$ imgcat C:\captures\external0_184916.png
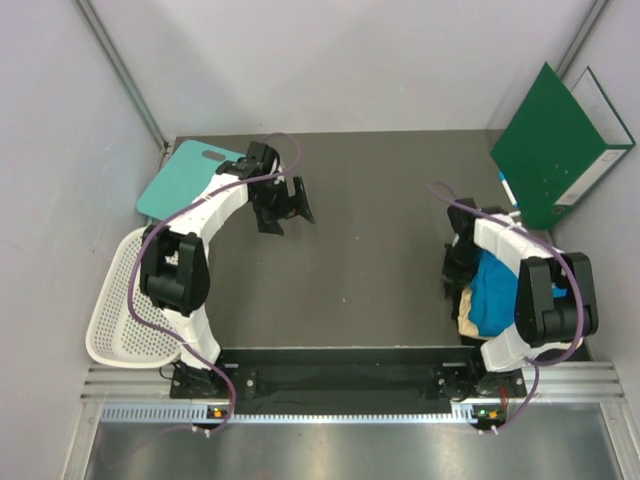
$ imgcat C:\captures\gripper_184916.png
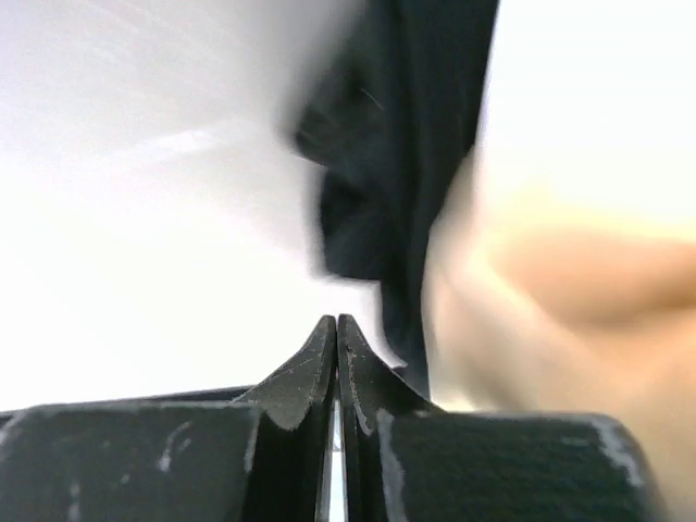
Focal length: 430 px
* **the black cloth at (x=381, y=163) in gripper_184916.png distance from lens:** 128 millimetres.
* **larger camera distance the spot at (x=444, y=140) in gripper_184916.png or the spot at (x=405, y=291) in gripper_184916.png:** The spot at (x=405, y=291) in gripper_184916.png.
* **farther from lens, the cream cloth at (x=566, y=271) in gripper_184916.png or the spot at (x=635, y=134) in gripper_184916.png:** The cream cloth at (x=566, y=271) in gripper_184916.png.
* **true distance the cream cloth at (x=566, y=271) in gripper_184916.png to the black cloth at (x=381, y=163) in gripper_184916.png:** 68 millimetres.
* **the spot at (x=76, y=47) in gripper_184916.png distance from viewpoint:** 107 millimetres.
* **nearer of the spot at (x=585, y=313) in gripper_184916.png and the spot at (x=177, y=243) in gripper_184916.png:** The spot at (x=585, y=313) in gripper_184916.png.
